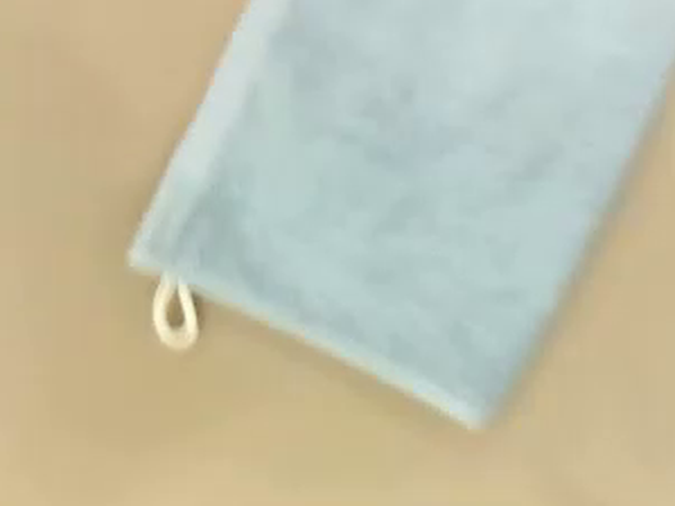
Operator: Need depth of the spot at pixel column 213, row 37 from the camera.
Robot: Approximately 35.9 cm.
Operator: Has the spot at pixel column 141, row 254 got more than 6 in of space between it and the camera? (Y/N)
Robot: Y
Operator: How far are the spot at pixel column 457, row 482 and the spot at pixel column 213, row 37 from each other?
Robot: About 23.2 cm apart.
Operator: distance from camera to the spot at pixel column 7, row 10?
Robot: Roughly 36.0 cm from the viewpoint.
